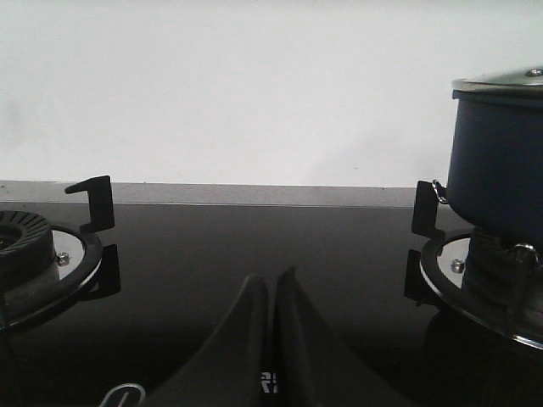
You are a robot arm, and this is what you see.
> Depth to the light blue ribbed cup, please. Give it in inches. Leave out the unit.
No light blue ribbed cup in this image
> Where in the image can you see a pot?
[501, 161]
